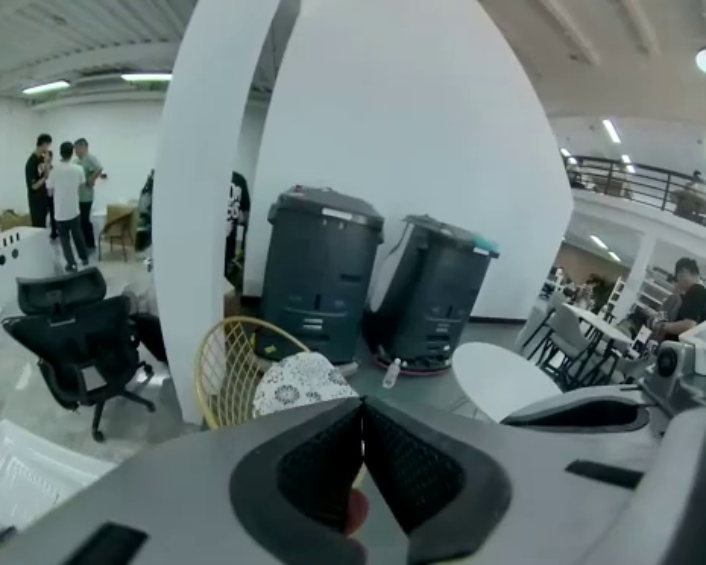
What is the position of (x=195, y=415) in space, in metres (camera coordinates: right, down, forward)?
(-0.911, 0.760, 1.074)

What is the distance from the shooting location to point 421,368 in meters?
1.563

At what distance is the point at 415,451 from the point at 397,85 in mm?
2397

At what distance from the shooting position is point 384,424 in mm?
86

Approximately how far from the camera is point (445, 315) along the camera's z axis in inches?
60.18

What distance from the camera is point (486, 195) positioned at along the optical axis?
216.6cm

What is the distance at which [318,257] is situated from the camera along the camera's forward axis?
114.3 centimetres

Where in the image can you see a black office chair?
(78, 339)

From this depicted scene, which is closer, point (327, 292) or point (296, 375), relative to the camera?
point (296, 375)

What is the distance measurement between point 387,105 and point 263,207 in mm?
1377

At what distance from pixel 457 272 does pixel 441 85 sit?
182.8cm

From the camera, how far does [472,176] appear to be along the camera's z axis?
2064 millimetres

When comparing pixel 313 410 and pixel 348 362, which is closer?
pixel 313 410

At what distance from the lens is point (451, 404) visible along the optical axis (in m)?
1.379

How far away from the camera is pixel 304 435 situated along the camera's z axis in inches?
2.86

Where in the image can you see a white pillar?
[219,163]

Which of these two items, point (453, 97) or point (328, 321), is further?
point (453, 97)

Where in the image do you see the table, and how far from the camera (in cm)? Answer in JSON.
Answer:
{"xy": [503, 377], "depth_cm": 73.6}

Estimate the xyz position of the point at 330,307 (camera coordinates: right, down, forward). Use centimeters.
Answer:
(-12.6, 13.9, 125.9)

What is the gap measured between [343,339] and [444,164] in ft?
6.031
